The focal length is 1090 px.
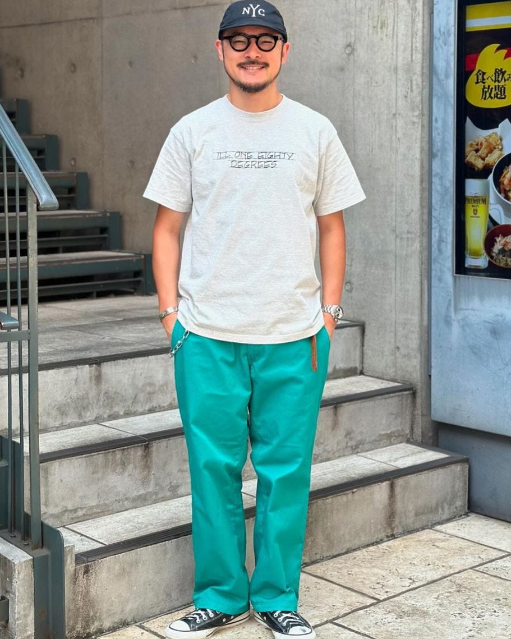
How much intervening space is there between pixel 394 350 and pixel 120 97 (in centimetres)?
234

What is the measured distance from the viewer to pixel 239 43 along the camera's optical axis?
3.24 m

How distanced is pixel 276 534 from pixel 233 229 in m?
0.96

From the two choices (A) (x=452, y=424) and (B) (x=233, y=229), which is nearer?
(B) (x=233, y=229)

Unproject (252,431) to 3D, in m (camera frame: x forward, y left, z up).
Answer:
(3.47, 0.01, -0.35)

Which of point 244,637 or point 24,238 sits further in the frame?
point 24,238

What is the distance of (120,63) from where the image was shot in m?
6.24

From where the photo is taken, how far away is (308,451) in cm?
343

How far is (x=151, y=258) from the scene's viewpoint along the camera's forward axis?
6.19m

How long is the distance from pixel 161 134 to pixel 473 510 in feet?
8.72

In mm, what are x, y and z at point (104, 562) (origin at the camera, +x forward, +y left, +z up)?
(3482, 481, -773)

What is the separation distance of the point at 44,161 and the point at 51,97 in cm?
39

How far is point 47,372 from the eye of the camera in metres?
4.12

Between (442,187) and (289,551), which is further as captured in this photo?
(442,187)

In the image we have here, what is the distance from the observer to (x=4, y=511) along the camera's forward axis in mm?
3595

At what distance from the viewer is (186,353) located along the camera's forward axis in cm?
334

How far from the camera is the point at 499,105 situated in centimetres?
448

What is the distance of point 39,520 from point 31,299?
0.70 meters

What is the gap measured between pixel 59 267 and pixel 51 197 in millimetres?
2467

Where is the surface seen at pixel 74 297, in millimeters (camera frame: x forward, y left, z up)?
(6036, 1001, 121)

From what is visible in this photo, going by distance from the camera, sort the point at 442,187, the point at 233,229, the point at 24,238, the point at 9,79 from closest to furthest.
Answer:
the point at 233,229 → the point at 442,187 → the point at 24,238 → the point at 9,79

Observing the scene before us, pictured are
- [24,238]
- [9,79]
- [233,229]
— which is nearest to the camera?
[233,229]

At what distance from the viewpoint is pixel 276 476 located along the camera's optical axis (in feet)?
11.1
